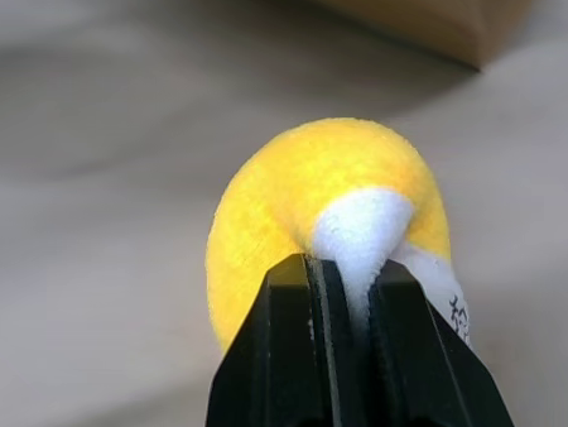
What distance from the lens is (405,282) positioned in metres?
0.076

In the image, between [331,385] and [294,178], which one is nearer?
[331,385]

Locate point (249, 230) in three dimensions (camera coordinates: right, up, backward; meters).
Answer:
(-0.007, -0.003, -0.100)

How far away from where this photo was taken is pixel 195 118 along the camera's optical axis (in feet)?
0.589

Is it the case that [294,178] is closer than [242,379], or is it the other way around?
[242,379]

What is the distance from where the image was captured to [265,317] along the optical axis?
6.9 cm

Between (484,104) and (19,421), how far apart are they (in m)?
0.186

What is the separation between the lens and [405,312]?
0.229 feet

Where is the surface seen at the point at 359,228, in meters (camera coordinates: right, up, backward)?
(0.013, -0.002, -0.083)

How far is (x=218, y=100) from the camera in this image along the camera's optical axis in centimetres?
18.7

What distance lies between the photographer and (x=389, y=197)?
3.52 inches

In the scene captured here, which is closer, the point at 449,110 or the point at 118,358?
the point at 118,358

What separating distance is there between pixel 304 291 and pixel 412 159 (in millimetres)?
44

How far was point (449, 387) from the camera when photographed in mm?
61

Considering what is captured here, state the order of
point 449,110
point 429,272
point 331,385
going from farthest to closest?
point 449,110 → point 429,272 → point 331,385

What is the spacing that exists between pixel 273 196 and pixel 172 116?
9.5 cm

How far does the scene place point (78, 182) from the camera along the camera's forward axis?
6.21 inches

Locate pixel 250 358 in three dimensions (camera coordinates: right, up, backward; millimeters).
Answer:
(-4, -19, -66)

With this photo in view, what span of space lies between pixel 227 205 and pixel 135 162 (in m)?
0.069

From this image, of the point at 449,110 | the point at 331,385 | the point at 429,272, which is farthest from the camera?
the point at 449,110

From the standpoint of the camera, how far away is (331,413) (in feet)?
0.192

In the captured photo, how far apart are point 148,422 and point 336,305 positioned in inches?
2.61

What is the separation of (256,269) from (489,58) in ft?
0.542
